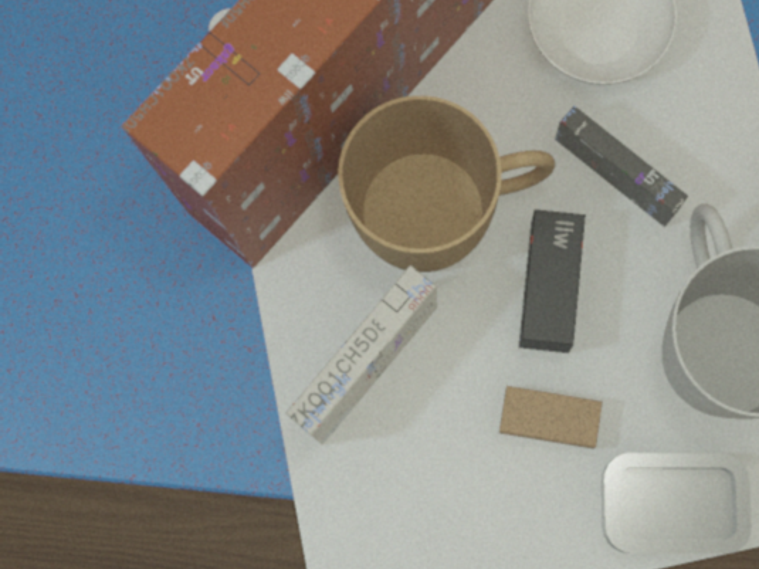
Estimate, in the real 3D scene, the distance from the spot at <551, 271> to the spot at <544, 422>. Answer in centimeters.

9.4

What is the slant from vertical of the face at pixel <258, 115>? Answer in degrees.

90

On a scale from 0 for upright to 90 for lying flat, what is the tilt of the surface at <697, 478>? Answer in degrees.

90

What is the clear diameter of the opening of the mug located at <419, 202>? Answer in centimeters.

9.2

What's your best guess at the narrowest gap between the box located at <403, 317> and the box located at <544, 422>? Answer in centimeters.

6.7

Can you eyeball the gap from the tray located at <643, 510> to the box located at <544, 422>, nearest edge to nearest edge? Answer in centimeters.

1.3

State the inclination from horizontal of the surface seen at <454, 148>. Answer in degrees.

83

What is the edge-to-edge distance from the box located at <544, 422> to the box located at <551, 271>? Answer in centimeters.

2.7

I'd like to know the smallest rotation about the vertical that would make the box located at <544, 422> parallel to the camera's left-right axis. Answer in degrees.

10

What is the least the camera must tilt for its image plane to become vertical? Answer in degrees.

79

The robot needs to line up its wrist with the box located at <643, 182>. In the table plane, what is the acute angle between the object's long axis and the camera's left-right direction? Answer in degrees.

41

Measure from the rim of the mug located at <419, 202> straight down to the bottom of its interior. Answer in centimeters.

9.3

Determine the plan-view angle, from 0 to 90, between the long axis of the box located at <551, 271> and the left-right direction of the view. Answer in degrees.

83

